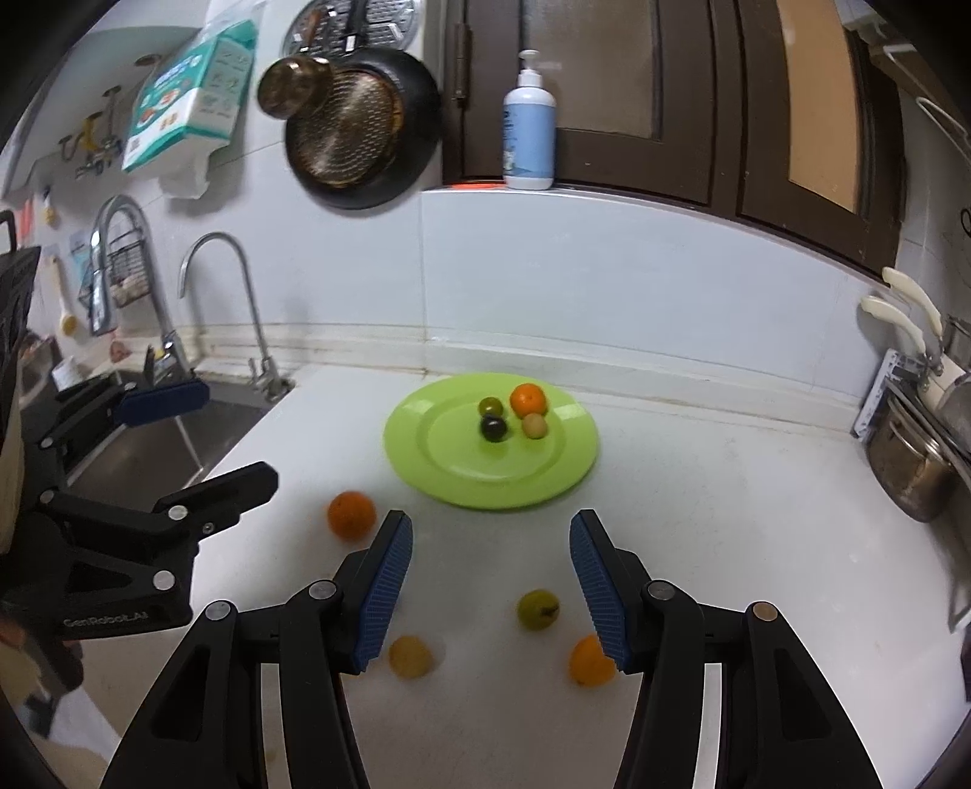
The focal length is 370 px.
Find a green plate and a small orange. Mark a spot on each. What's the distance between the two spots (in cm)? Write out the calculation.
Green plate: at (436, 448), depth ≈ 37.2 cm
Small orange: at (352, 516), depth ≈ 26.6 cm
Offset across the image ≈ 6.9 cm
Depth offset = 37.2 - 26.6 = 10.6 cm
Straight-line distance = sqrt(offset across the image^2 + depth offset^2) = sqrt(6.9^2 + 10.6^2) = 12.6 cm
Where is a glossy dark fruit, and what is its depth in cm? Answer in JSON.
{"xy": [493, 428], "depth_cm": 37.1}
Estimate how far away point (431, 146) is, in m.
0.340
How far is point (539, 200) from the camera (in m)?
0.367
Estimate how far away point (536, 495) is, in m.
0.306
